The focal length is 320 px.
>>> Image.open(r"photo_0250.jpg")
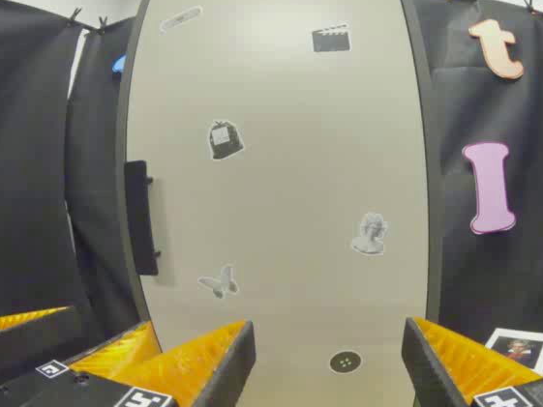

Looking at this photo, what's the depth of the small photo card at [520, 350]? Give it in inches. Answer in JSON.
{"answer_in": 17}
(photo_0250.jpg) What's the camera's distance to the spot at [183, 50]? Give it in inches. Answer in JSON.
{"answer_in": 13}
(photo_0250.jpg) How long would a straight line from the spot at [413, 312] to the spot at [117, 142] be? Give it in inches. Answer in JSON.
{"answer_in": 17}
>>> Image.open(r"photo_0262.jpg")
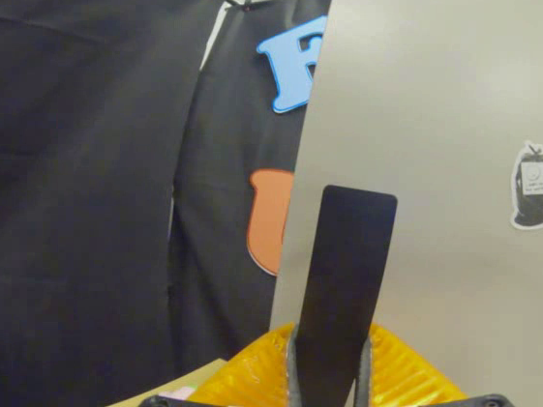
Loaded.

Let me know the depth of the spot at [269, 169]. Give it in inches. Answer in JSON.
{"answer_in": 35}
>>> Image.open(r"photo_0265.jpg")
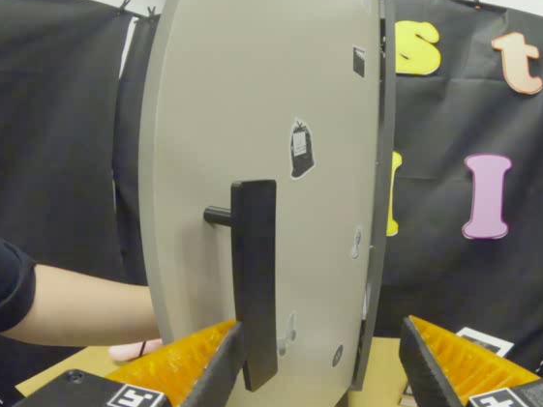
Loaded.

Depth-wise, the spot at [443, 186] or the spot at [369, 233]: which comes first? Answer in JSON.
{"answer": "spot at [369, 233]"}
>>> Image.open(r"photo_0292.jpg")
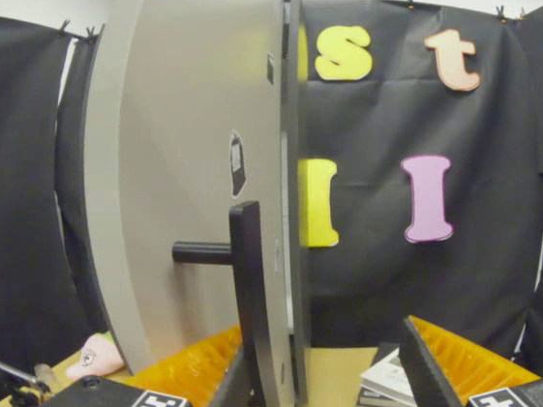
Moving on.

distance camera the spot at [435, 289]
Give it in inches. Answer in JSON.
{"answer_in": 33}
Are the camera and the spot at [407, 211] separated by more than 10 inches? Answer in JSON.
{"answer": true}
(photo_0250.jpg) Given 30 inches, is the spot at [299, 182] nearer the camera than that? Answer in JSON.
{"answer": true}
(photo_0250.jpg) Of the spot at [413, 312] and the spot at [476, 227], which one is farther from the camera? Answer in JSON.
{"answer": "spot at [476, 227]"}
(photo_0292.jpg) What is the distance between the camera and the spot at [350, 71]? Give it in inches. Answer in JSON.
{"answer_in": 35}
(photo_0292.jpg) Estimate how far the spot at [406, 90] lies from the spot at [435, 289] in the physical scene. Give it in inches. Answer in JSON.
{"answer_in": 28}
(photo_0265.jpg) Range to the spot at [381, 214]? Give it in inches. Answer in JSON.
{"answer_in": 17}
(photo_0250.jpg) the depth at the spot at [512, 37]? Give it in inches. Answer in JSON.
{"answer_in": 26}
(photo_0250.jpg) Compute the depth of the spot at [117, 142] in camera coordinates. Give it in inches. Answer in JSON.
{"answer_in": 14}
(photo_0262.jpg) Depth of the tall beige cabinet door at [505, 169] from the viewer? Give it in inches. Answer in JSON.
{"answer_in": 6}
